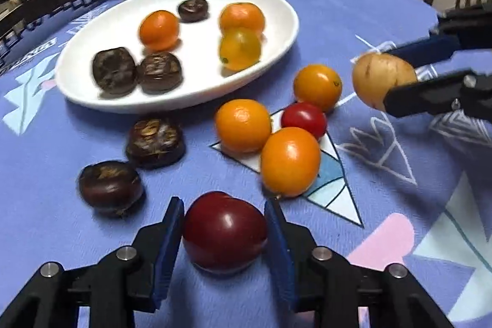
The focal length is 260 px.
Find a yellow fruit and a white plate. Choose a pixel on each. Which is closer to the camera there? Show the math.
Yellow fruit: at (239, 44), depth ≈ 19.4 cm
White plate: at (115, 28), depth ≈ 29.7 cm
Compare the depths: 19.4 < 29.7
Answer: yellow fruit
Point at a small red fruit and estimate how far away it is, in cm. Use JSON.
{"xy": [307, 117], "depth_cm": 15.8}
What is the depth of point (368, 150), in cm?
16.3
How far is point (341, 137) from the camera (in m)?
0.173
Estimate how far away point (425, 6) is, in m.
0.301
